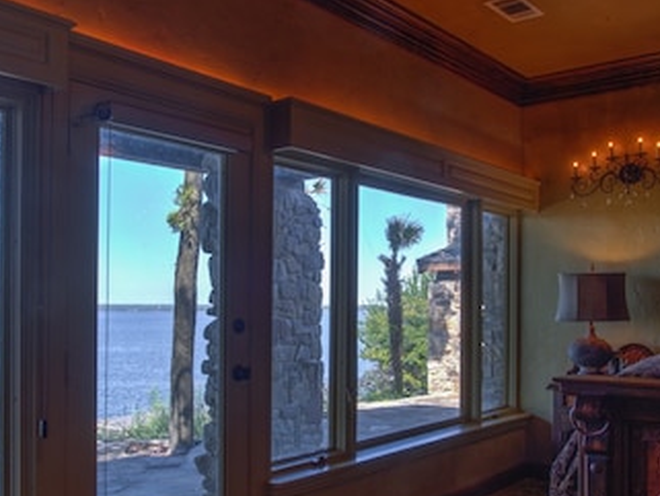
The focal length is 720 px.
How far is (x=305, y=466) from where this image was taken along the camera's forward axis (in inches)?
128

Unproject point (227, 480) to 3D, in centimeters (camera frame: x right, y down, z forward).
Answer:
(-41, 93, 285)

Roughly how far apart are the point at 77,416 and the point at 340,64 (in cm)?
205

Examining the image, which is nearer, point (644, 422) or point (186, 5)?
point (644, 422)

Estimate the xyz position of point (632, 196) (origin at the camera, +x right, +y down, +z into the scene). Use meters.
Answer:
(1.94, -0.32, 4.66)

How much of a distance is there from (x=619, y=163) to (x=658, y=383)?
2676mm

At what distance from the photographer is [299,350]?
3347mm

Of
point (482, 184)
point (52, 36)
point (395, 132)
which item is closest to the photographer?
point (52, 36)

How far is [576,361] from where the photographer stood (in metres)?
4.37

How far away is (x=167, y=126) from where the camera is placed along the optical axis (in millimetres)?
2676

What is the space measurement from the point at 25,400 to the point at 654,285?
3.77 m

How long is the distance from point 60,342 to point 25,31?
95cm

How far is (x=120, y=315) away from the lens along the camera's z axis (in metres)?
2.60

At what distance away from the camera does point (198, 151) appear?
2.91m

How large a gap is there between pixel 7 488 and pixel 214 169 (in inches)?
55.2

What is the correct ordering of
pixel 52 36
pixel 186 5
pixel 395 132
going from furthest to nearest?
pixel 395 132
pixel 186 5
pixel 52 36

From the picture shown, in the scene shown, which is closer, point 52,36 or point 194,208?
point 52,36

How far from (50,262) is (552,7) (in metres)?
2.81

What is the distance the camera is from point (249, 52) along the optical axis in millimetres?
3067

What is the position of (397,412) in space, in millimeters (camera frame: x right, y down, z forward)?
(376, 915, 3946)

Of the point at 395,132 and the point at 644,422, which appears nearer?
the point at 644,422

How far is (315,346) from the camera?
345 centimetres

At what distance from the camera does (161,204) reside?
278cm
